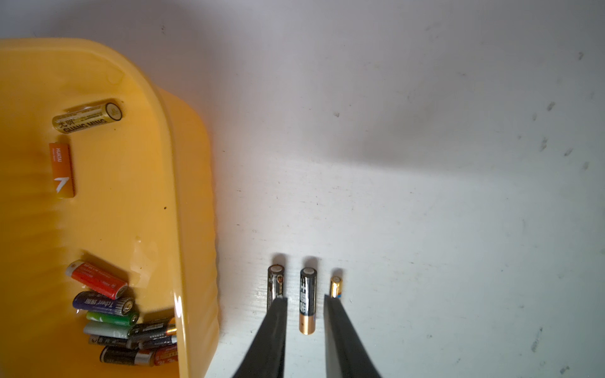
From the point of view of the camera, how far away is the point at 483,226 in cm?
16.3

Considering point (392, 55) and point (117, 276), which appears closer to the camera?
point (392, 55)

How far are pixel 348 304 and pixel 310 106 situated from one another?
0.15 meters

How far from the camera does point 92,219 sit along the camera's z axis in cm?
18.4

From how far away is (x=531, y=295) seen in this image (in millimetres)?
166

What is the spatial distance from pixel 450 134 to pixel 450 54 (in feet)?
0.17

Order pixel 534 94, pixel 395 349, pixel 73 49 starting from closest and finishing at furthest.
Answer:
pixel 73 49 → pixel 534 94 → pixel 395 349

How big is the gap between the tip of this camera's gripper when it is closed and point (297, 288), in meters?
0.09

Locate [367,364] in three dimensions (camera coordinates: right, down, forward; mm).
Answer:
(19, 47, 60)

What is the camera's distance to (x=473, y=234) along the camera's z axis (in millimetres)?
164

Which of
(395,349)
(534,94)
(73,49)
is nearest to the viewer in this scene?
(73,49)

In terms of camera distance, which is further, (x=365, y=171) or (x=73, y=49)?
(x=365, y=171)

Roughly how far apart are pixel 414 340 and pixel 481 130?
0.540ft

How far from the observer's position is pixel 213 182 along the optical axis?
0.17m

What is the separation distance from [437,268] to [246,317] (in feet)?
0.54

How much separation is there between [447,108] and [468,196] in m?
0.06

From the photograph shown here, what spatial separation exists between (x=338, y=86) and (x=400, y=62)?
4.6 centimetres

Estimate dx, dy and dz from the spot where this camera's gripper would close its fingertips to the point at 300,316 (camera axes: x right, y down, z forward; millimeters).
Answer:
(-1, 46, 76)

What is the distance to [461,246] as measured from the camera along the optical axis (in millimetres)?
166

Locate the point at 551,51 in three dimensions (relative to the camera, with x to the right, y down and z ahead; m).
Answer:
(0.171, -0.087, 0.145)

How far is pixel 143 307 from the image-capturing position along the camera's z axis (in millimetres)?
192

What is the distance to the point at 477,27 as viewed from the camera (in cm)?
14.7

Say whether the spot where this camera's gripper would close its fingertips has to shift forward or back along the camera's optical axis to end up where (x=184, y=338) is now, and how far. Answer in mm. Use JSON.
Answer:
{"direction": "forward", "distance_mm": 26}

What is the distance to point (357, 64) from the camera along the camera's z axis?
15.5 cm

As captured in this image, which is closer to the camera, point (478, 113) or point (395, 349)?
point (478, 113)

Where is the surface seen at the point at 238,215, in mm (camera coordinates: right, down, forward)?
(-52, 21, 176)

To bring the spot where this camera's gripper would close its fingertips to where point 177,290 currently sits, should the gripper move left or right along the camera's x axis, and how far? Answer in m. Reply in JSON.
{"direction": "left", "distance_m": 0.069}
